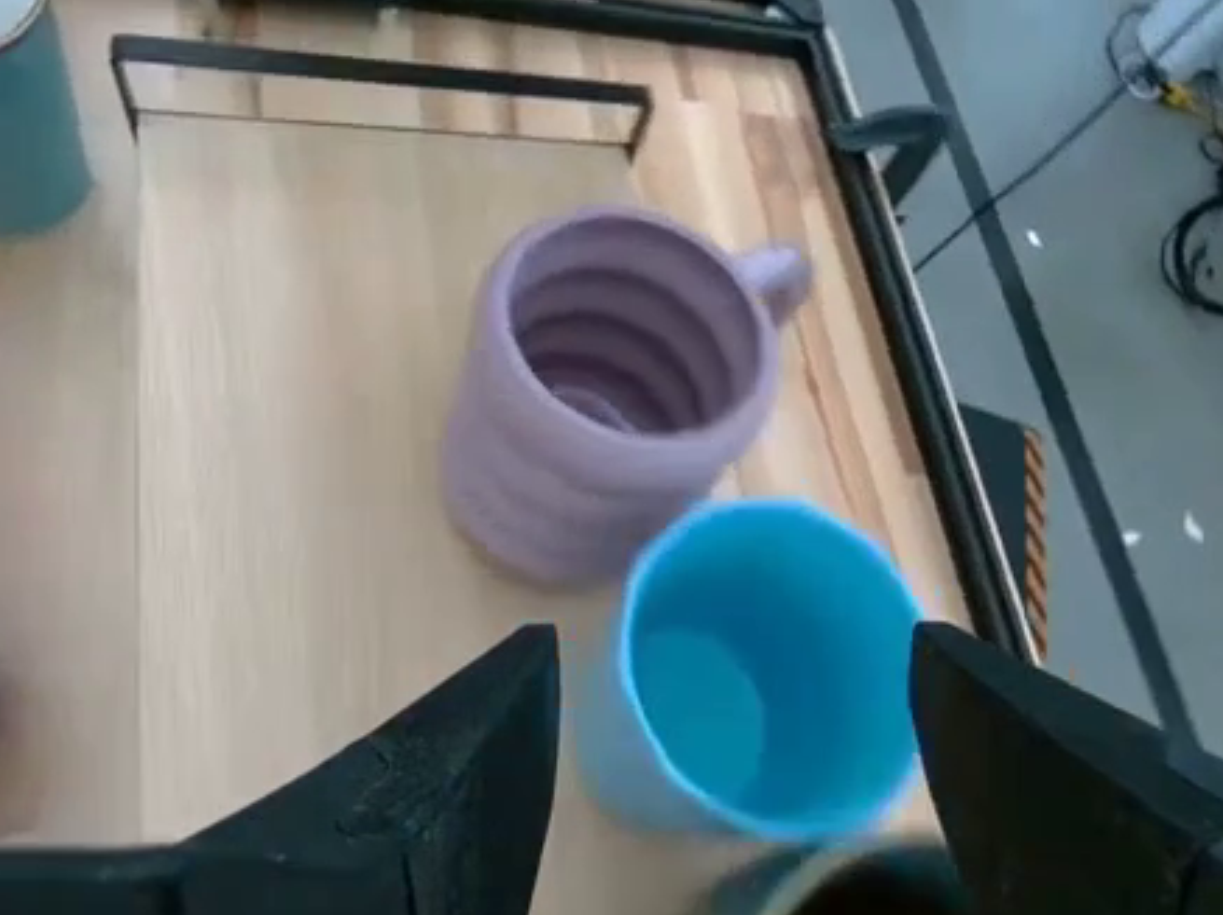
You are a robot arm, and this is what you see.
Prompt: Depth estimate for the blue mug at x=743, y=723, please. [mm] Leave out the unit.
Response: 314

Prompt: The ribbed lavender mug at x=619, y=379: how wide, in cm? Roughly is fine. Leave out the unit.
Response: 8

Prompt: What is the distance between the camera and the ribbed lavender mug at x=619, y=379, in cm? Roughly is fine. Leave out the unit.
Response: 30

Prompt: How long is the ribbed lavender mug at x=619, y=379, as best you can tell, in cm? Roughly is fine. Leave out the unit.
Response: 12

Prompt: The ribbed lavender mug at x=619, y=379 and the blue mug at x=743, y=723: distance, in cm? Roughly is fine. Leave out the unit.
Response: 12

